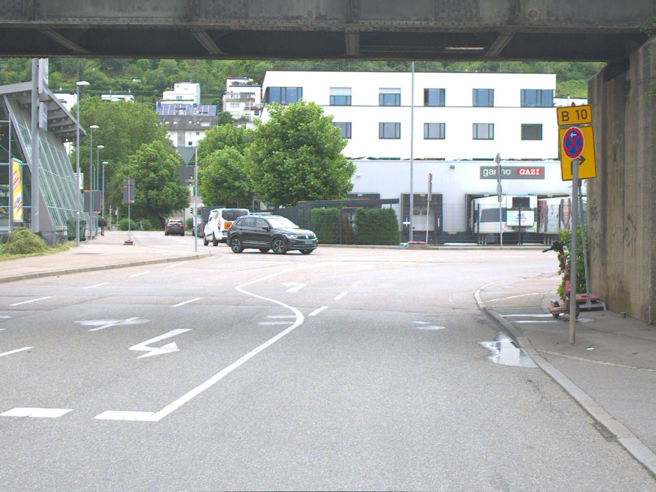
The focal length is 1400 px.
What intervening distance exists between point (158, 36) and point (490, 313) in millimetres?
8207

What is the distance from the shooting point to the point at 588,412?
40.2 feet

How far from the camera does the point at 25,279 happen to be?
36109 mm

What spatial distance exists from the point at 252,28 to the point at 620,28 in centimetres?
550

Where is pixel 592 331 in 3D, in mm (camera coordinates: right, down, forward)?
(3844, 1228, 20458)

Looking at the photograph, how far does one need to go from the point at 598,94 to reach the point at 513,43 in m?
3.89

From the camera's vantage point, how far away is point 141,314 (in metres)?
24.3

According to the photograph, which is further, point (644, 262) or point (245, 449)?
point (644, 262)

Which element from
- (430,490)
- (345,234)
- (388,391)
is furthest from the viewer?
(345,234)

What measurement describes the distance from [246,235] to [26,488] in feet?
173

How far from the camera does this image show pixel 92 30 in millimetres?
21561

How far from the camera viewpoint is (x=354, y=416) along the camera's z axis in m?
11.5

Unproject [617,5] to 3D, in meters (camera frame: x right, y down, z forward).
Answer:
(4.35, -3.59, 21.16)

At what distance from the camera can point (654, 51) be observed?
828 inches

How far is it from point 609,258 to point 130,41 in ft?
31.0

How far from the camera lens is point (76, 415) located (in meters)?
11.3

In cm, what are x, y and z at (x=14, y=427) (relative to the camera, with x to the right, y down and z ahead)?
(-238, 137, 1063)

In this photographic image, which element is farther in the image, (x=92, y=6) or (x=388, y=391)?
(x=92, y=6)

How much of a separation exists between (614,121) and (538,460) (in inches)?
620

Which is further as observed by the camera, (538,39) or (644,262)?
(538,39)

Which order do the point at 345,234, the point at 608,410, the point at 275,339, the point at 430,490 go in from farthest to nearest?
the point at 345,234, the point at 275,339, the point at 608,410, the point at 430,490

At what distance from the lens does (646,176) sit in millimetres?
21590

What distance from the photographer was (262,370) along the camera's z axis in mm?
15414
